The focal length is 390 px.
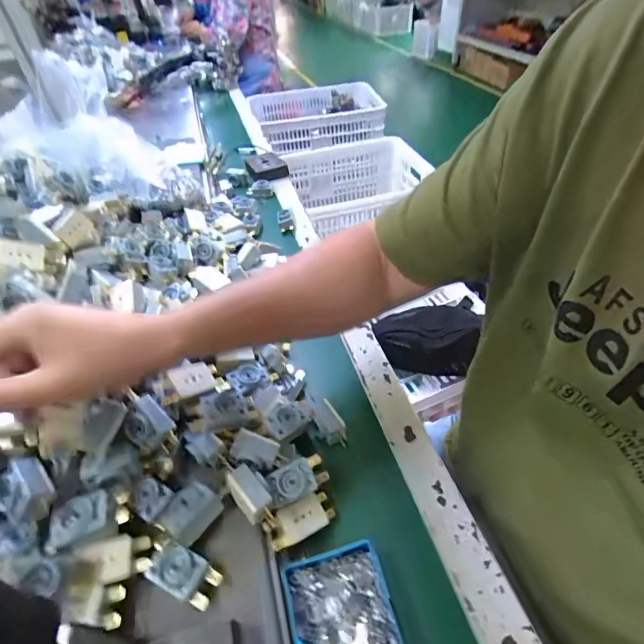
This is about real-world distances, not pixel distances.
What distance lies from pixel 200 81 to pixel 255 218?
3.196 feet

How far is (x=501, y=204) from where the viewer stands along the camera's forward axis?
10.96 inches

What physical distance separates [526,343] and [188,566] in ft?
0.989

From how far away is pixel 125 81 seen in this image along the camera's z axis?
109.4 cm

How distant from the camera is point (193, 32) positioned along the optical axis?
1875 mm

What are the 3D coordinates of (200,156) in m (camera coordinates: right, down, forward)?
(-0.282, -0.382, 0.896)

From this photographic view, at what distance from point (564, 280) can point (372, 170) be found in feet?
3.962

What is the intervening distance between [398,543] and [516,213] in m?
0.271

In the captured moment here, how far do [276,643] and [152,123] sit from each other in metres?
1.315

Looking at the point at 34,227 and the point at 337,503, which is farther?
the point at 34,227

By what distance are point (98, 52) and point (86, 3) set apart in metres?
0.945

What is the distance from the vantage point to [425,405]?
647mm

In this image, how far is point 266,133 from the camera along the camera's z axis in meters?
1.446

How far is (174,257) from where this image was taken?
0.478 m

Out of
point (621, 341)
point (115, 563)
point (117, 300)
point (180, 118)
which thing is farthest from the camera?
point (180, 118)

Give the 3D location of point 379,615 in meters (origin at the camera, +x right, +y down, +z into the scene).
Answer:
(0.040, 0.207, 0.274)

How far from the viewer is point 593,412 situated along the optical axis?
260mm

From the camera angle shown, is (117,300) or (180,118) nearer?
(117,300)

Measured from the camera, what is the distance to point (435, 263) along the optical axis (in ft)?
1.097

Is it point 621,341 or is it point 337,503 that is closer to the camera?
point 621,341

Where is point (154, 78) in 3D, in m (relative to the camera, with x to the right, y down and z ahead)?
(-0.503, -0.730, 1.162)

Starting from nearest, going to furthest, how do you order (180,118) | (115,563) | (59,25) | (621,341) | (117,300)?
1. (621,341)
2. (115,563)
3. (117,300)
4. (180,118)
5. (59,25)

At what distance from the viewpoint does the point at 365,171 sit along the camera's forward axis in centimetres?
135.7
